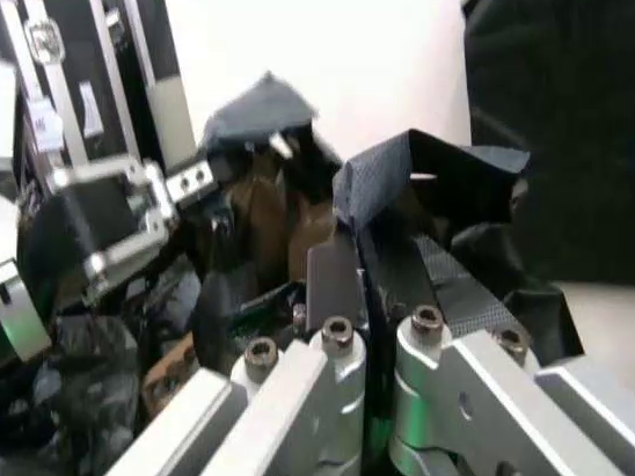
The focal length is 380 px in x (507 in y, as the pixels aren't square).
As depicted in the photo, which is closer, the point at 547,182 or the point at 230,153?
the point at 230,153

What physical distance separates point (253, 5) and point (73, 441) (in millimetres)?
652

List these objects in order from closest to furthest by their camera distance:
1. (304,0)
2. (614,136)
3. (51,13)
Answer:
(614,136), (304,0), (51,13)

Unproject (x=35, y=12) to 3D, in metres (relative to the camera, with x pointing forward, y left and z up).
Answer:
(0.957, 0.735, 0.441)

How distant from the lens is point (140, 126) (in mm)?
1254

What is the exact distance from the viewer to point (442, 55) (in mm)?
482

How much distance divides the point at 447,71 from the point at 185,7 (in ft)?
1.749

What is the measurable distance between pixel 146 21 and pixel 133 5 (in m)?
0.056

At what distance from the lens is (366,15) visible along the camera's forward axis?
527mm

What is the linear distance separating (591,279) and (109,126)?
3.947ft

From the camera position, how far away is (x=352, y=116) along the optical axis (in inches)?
23.02

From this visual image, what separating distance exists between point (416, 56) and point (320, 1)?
0.544 feet

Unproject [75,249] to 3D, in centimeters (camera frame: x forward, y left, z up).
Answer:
(17.2, 11.2, -0.4)

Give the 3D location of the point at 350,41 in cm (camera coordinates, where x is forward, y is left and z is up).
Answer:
(55.2, -4.9, 21.8)

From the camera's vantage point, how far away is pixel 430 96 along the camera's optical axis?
50.4cm

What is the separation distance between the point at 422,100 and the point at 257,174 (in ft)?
1.107

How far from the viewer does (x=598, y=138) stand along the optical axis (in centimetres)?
38.2

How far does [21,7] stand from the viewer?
93.7 centimetres

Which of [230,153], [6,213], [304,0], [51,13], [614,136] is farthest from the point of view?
[51,13]

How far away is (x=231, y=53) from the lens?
0.702 metres

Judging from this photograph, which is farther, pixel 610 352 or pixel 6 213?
pixel 610 352

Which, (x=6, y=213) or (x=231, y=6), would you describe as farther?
(x=231, y=6)

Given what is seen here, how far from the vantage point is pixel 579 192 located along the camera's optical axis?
40.6 cm
